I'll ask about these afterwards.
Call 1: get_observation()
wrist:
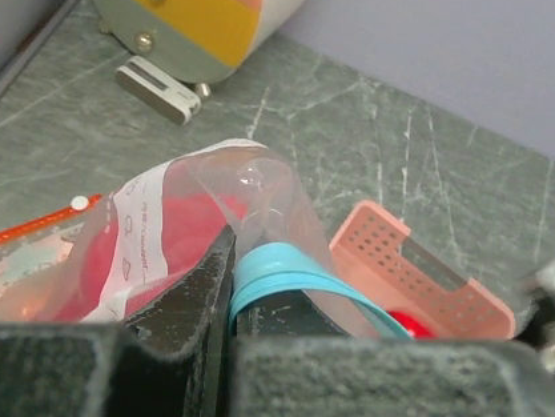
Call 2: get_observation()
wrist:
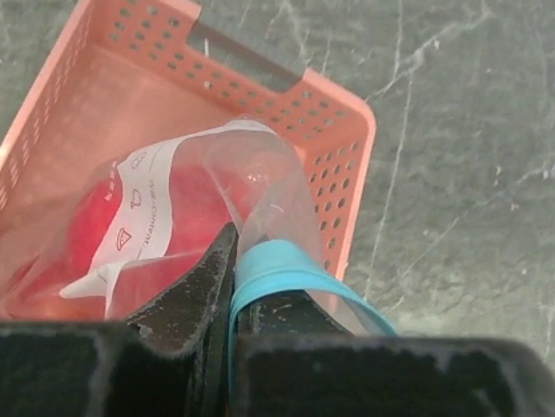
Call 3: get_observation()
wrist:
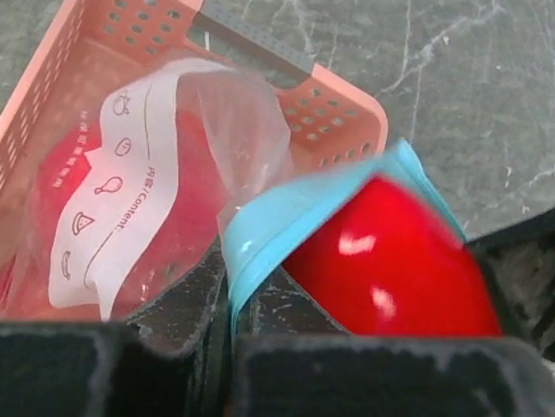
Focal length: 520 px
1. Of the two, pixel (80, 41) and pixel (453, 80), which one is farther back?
pixel (453, 80)
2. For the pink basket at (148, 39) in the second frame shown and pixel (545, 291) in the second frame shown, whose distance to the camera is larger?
pixel (545, 291) in the second frame shown
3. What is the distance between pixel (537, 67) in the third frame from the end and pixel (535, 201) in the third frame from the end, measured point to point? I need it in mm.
204
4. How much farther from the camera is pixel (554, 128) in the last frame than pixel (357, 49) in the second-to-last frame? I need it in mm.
95
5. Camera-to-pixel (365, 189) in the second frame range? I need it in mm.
462
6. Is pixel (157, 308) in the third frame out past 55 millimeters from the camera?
yes
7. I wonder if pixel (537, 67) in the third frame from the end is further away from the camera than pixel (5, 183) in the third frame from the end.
yes
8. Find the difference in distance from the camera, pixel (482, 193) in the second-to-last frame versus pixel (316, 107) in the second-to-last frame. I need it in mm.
159
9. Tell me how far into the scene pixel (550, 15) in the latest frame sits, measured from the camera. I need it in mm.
620
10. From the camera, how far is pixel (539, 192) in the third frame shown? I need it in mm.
548
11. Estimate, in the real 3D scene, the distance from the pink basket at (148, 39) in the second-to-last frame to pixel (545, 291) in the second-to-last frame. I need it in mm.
465
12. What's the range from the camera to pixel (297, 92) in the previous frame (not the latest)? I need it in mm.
362
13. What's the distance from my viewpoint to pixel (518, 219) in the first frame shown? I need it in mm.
772
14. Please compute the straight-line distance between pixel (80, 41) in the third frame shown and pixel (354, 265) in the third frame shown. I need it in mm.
266
